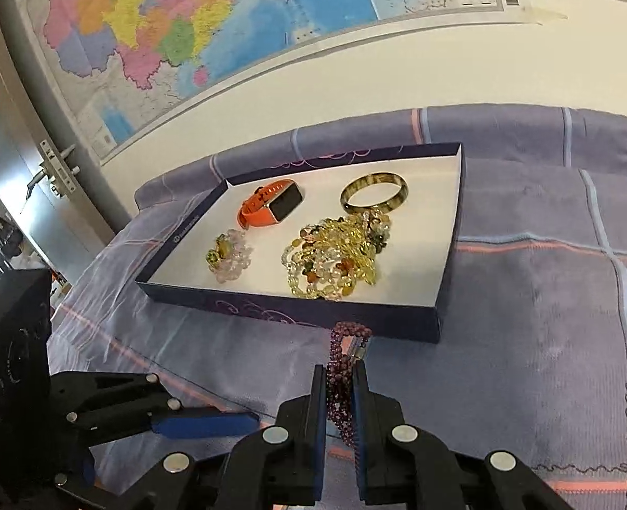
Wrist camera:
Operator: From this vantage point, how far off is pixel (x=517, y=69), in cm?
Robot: approx. 24.2 centimeters
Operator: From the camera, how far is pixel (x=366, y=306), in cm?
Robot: approx. 16.1 centimeters
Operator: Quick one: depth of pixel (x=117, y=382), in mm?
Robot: approx. 159 millimeters
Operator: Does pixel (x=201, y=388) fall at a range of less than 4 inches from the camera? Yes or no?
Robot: no
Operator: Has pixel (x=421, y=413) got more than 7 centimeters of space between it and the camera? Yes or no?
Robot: yes
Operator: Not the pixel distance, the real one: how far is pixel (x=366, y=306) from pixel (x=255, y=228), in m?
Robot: approx. 0.198 meters
